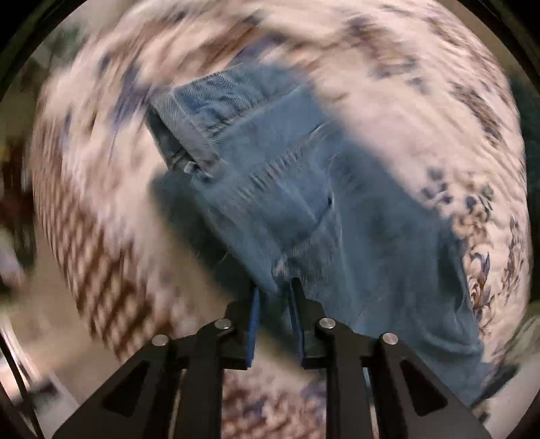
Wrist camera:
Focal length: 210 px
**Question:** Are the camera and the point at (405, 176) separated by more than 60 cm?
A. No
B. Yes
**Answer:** A

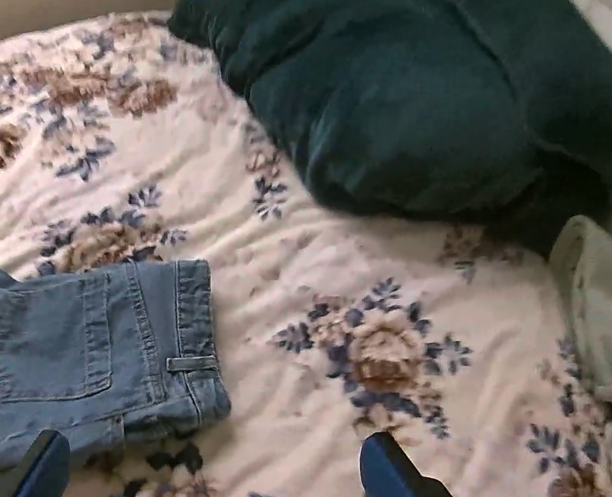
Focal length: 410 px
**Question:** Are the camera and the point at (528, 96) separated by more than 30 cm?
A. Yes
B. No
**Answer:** A

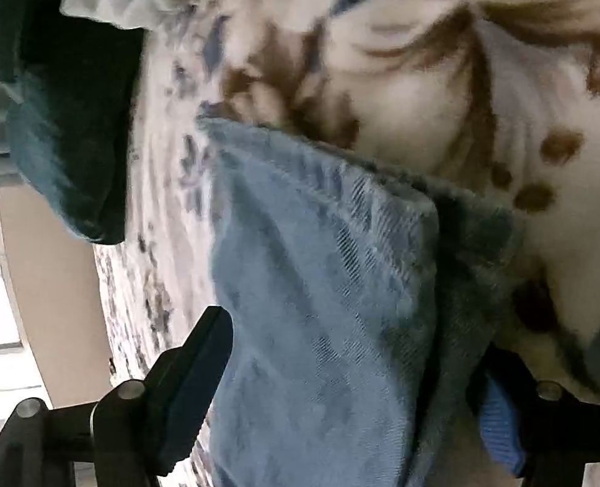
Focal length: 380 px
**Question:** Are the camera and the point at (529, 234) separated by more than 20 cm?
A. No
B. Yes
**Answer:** A

